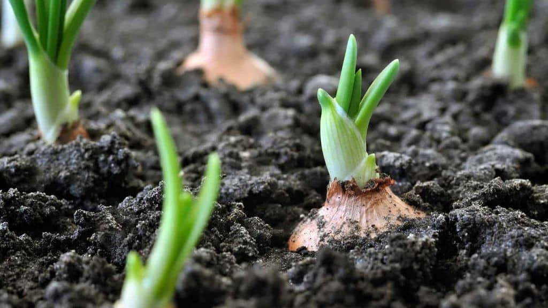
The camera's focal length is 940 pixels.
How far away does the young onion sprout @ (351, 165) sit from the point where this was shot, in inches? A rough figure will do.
About 12 inches.
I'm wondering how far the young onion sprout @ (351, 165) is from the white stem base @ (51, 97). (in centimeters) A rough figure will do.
About 13 centimeters.
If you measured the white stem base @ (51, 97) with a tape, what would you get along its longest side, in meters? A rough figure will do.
About 0.03 meters.
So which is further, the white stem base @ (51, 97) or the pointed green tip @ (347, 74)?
The white stem base.
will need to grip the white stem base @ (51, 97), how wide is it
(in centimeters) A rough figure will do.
About 2 centimeters.
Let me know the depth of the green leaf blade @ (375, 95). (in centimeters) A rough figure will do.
About 31 centimeters.
